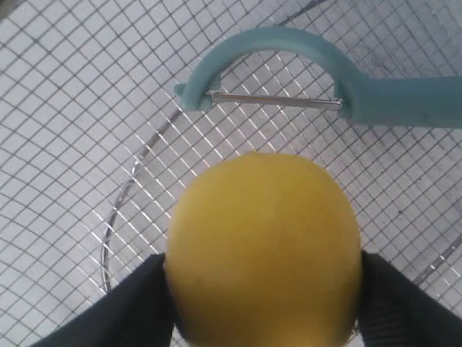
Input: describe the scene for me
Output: A blurry, rounded yellow object is close to the camera at the bottom center, between dark gripper fingers. Behind it, a teal peeler with a metal blade lies at the upper right. The background is a pale surface with a grid pattern and a dark curved line running across it.
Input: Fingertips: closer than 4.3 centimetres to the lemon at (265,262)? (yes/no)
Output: Yes.
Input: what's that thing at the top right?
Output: a teal peeler
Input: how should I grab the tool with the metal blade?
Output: Grip it by the thick handle at the right and keep clear of the blade.
